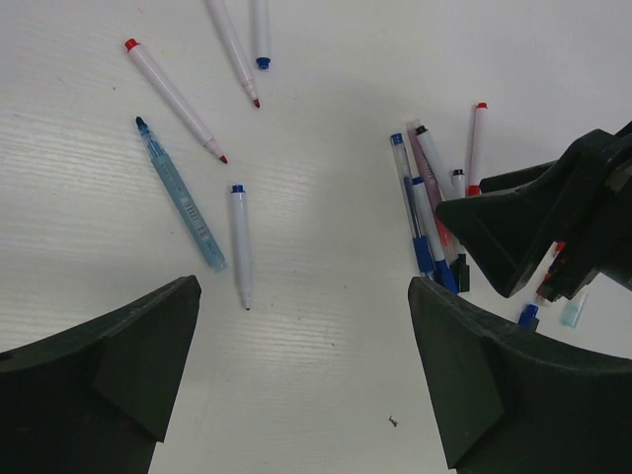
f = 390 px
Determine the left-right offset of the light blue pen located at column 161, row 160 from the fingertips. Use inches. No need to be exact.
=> 3 in to the left
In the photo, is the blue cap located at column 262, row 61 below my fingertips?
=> No
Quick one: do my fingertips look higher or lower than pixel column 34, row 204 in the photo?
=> Lower
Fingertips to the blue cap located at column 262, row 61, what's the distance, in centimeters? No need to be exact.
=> Roughly 17 cm
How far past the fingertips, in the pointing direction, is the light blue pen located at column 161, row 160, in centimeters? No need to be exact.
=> Roughly 10 cm
